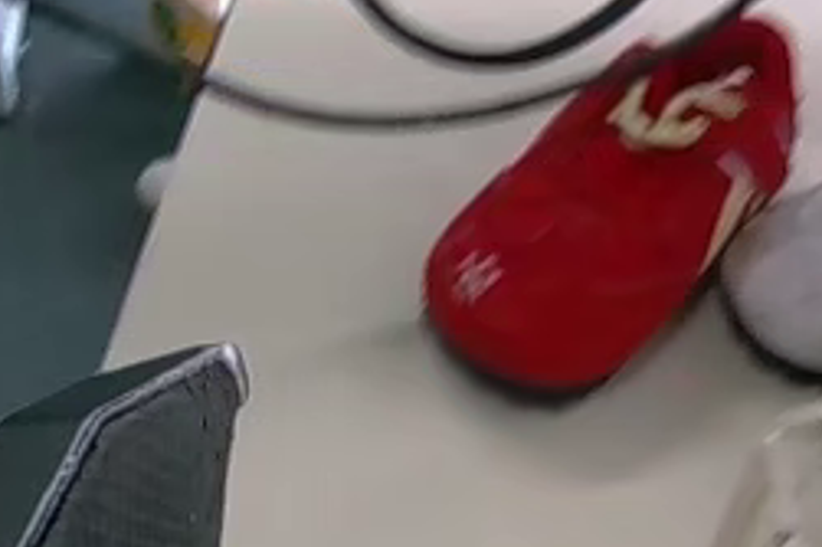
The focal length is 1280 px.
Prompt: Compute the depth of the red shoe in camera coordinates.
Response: As far as I can tell, the red shoe is 373 mm from the camera.

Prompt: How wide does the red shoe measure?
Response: The real width of the red shoe is roughly 67 mm.

